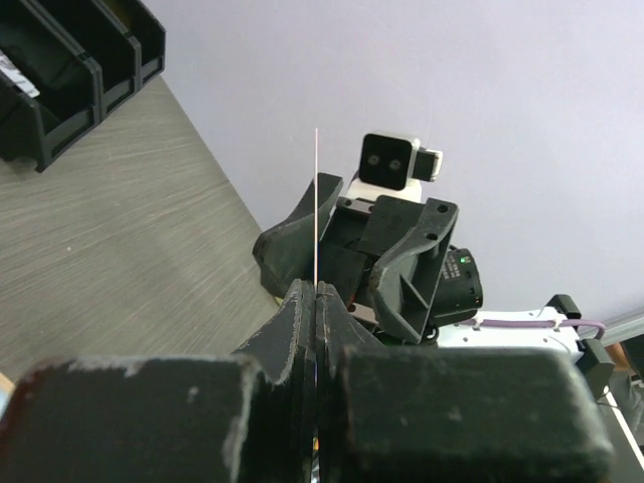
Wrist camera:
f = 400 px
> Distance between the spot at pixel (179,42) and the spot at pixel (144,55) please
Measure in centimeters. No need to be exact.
About 12 cm.
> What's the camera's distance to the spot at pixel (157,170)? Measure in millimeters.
The depth is 561 mm.
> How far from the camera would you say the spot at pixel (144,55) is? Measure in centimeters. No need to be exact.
Roughly 62 cm.
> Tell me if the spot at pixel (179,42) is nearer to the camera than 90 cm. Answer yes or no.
yes
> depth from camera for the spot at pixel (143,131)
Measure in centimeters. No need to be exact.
Roughly 58 cm.
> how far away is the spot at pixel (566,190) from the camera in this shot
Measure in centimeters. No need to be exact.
The spot at pixel (566,190) sits about 66 cm away.
